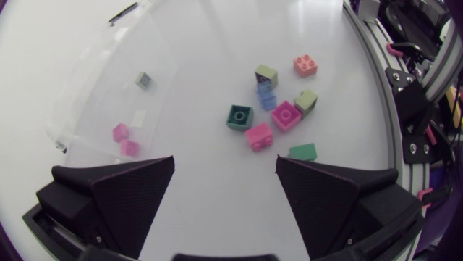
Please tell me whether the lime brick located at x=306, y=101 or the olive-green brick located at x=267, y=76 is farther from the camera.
the olive-green brick
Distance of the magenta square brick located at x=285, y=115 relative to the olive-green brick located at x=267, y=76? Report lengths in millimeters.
about 65 mm
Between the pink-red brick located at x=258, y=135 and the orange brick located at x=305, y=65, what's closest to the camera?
the pink-red brick
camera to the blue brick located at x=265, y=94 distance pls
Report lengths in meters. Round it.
about 0.22 m
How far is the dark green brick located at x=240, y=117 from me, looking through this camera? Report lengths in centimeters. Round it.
about 24 cm
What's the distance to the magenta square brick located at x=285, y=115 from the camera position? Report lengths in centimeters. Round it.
about 22 cm
